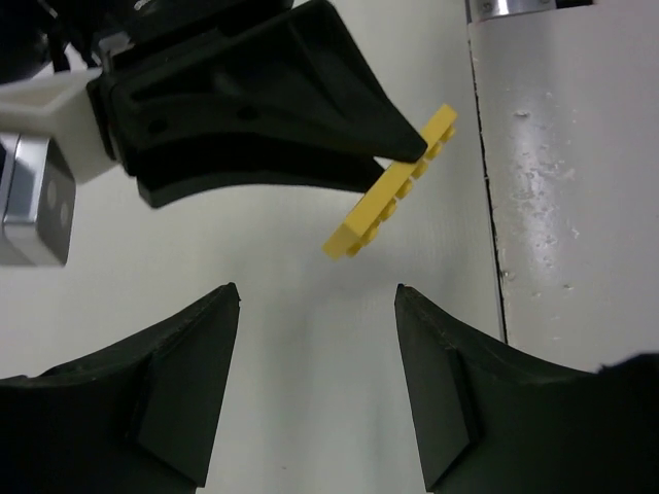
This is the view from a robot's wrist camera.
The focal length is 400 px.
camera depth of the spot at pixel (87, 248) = 48.0 cm.
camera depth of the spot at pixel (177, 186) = 18.7 cm.
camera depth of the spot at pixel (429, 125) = 19.7 cm.
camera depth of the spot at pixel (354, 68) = 18.0 cm.
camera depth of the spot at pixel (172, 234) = 46.2 cm.
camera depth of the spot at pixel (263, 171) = 19.6 cm.
